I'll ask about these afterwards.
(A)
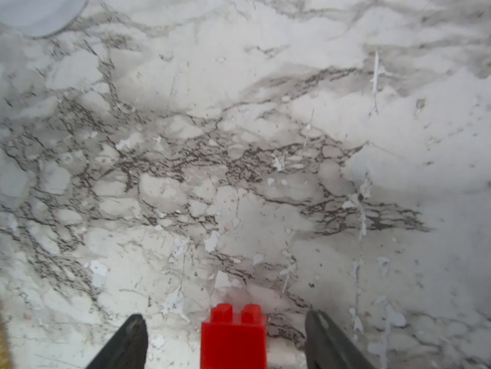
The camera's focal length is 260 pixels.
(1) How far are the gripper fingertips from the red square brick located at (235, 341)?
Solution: 3.8 cm
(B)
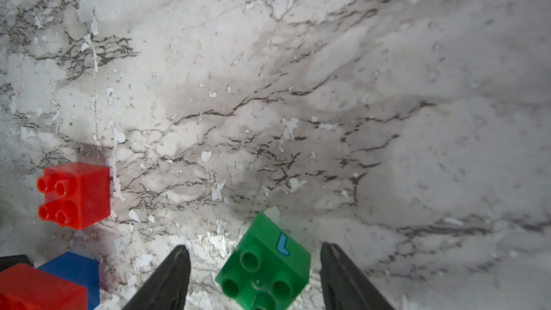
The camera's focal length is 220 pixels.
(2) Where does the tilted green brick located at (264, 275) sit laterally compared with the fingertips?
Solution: right by 0.5 cm
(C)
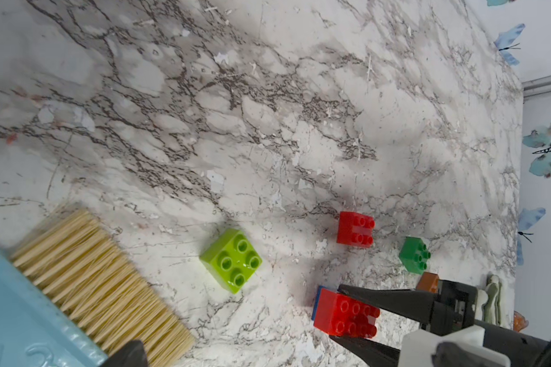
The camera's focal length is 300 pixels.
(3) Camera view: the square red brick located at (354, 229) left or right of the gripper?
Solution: right
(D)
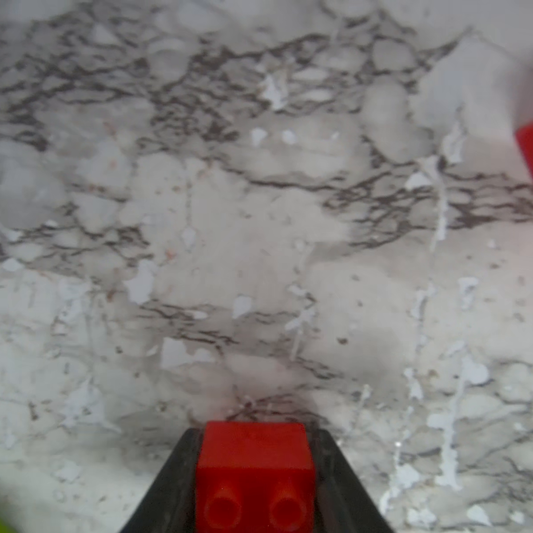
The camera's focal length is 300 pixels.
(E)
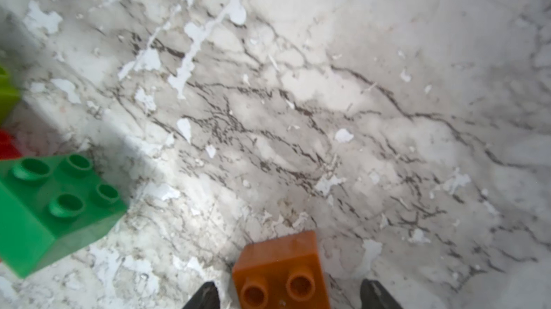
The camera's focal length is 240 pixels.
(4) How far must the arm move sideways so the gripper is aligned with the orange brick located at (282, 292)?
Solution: left by 0.1 cm
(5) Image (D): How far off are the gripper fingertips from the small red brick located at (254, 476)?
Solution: 2.3 cm
